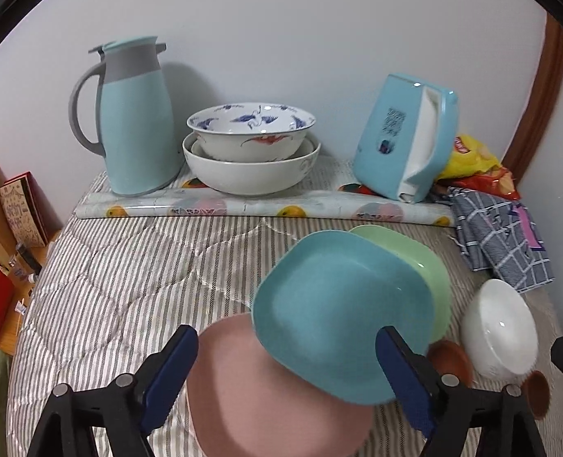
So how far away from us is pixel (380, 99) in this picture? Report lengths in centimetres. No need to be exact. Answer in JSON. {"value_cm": 33}
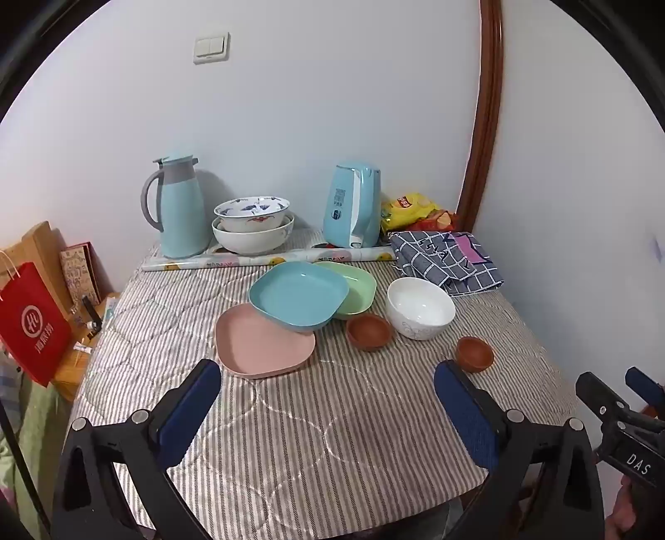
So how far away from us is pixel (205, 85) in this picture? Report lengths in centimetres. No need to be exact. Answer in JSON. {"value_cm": 42}
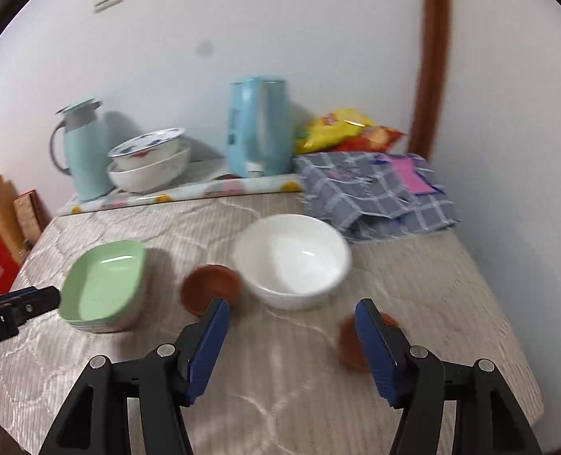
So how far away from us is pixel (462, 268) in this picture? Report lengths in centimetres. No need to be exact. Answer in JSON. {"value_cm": 31}
